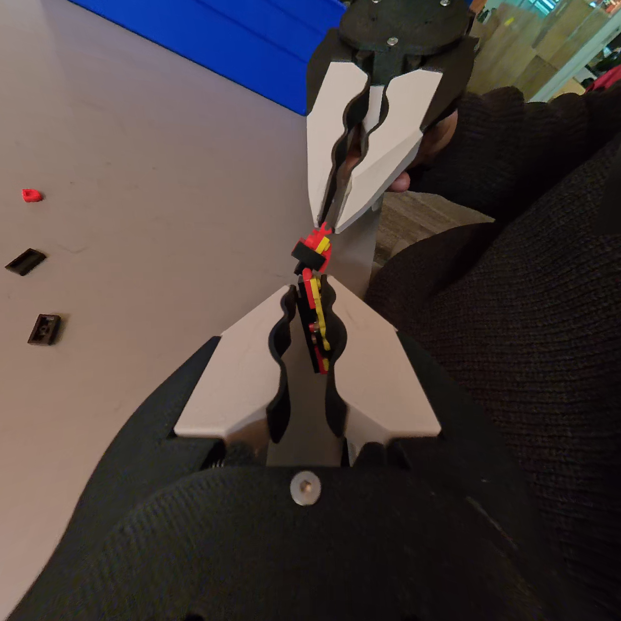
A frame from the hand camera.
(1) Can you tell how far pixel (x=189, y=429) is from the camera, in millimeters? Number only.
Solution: 64
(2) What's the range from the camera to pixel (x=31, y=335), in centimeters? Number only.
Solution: 13.0
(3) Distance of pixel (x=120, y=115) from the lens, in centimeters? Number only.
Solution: 21.5
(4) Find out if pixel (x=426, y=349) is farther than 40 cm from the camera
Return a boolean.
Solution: false
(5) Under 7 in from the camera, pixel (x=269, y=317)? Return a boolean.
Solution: true
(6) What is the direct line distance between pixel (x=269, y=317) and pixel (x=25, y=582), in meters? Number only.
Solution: 0.141
